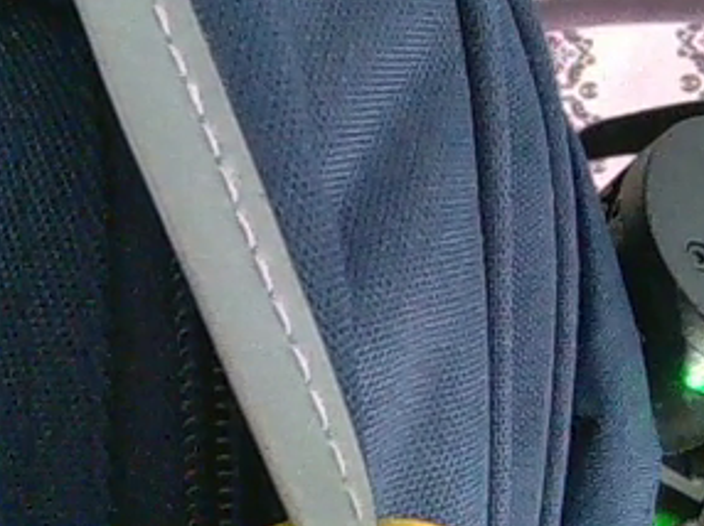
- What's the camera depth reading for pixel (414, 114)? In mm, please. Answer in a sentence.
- From the viewpoint of this photo, pixel (414, 114) is 111 millimeters away.
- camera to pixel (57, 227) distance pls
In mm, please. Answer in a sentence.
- Seen from the camera, pixel (57, 227) lies at a depth of 91 millimeters.
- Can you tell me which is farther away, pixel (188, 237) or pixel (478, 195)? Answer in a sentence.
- Of pixel (188, 237) and pixel (478, 195), the one farther from the camera is pixel (478, 195).
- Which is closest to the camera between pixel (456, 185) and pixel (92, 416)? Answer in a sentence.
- Between pixel (456, 185) and pixel (92, 416), the one more in the foreground is pixel (92, 416).
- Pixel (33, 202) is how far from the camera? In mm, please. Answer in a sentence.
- From the lens, pixel (33, 202) is about 90 millimeters away.
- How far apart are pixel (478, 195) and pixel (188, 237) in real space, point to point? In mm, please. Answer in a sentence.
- The actual distance between pixel (478, 195) and pixel (188, 237) is close to 55 millimeters.
